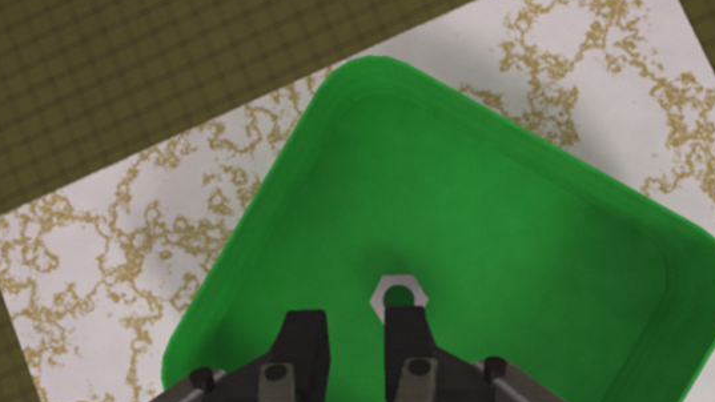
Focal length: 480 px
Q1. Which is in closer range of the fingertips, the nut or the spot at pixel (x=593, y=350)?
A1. The nut

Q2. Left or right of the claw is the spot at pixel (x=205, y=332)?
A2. Left

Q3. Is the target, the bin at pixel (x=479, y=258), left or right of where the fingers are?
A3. Right

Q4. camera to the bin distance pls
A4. 12.3 inches

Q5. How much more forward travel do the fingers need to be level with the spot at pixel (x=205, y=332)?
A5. 6.0 inches

